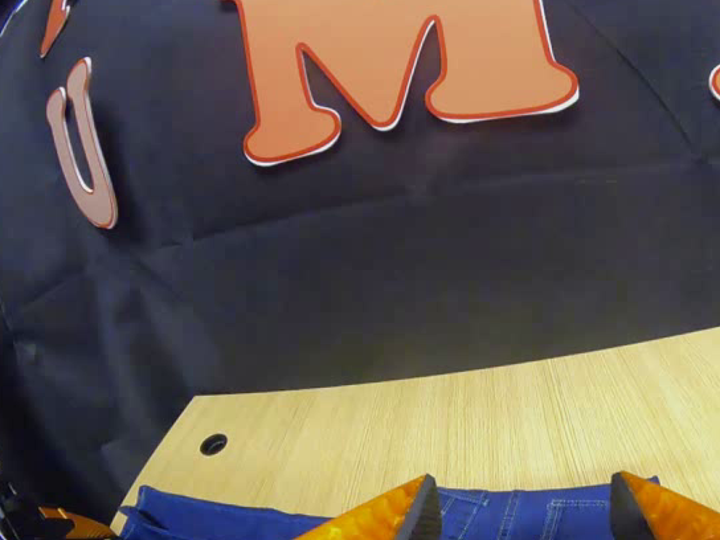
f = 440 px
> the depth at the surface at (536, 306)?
Around 52.5 centimetres
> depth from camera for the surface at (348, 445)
Around 55.5 centimetres
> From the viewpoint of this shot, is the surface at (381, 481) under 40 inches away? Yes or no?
Yes
